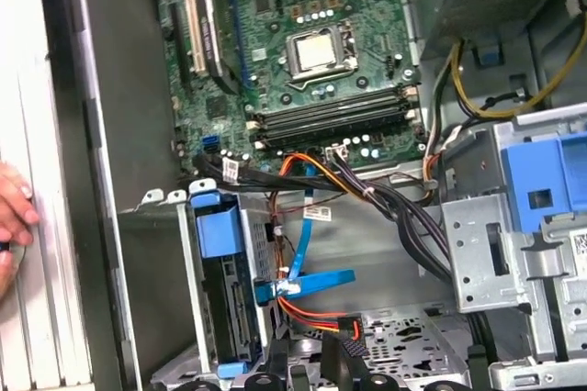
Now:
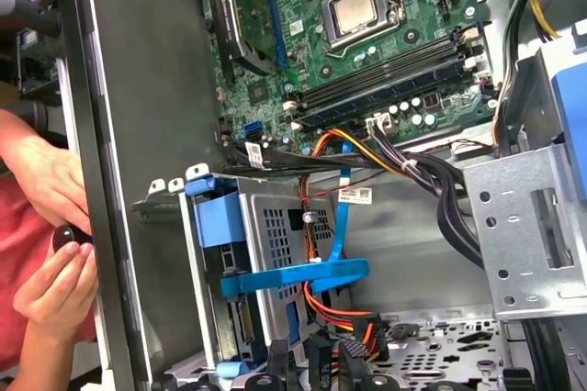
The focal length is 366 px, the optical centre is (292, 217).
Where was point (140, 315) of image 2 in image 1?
[130, 324]
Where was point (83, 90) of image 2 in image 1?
[70, 90]
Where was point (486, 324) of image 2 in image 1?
[411, 320]
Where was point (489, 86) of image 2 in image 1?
[421, 133]
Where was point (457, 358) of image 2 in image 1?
[404, 347]
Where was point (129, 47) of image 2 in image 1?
[108, 49]
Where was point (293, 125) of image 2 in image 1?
[257, 144]
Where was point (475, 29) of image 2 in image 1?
[414, 88]
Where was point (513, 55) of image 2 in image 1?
[437, 112]
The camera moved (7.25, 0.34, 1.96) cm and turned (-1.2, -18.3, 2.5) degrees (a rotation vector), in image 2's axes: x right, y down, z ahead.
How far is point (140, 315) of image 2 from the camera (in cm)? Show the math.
Match in image 1: (130, 324)
Lens distortion: small
Corrected for the turn = (130, 324) rotated by (1.2, 18.3, -2.5) degrees = (261, 311)
Shift in x = 261 − 140 = 121 px
Pixels from centre = 261 − 292 = -31 px
Depth = (focal length × move right − pixels from centre × move ahead) ÷ shift = (366 × 7.25 − (-31) × 1.96) ÷ 121 = (2653.5 − (-60.76)) ÷ 121 = 2714.26 ÷ 121 = 22.4 cm
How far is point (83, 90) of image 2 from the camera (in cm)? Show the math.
Match in image 1: (70, 90)
Lens distortion: small
Corrected for the turn = (70, 90) rotated by (1.2, 18.3, -2.5) degrees = (202, 104)
Shift in x = 202 − 83 = 119 px
Pixels from centre = 202 − 292 = -90 px
Depth = (focal length × move right − pixels from centre × move ahead) ÷ shift = (366 × 7.25 − (-90) × 1.96) ÷ 119 = (2653.5 − (-176.4)) ÷ 119 = 2829.9 ÷ 119 = 23.8 cm
